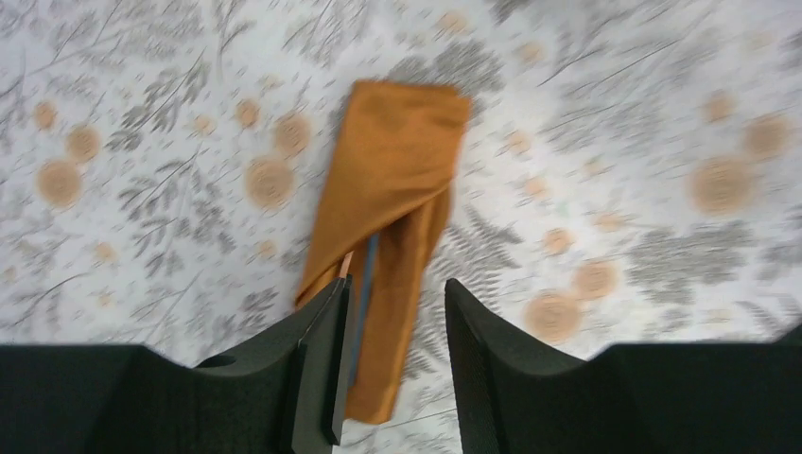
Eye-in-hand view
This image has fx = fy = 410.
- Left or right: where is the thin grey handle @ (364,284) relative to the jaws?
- left
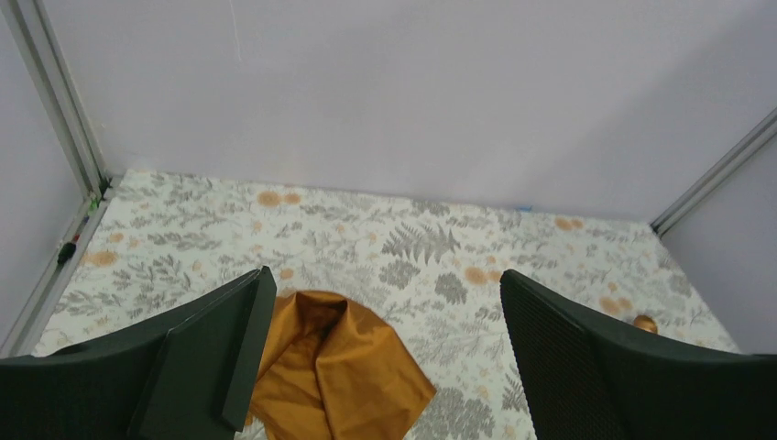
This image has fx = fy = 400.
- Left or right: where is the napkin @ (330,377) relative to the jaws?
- left
